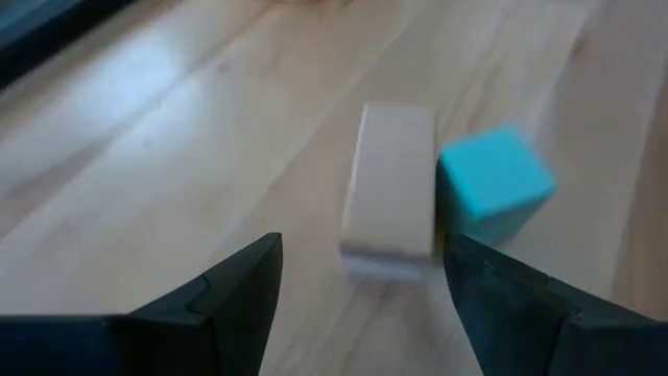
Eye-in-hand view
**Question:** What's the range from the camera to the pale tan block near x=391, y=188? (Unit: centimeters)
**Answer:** 12 cm

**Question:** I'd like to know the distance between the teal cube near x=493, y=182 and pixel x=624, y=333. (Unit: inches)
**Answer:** 3 in

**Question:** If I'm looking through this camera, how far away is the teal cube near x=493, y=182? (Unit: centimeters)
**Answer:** 11 cm

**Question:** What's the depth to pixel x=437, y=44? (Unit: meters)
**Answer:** 0.20 m

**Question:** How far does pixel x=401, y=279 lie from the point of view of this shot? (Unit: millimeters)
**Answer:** 128 mm

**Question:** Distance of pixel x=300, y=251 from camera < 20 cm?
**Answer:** yes

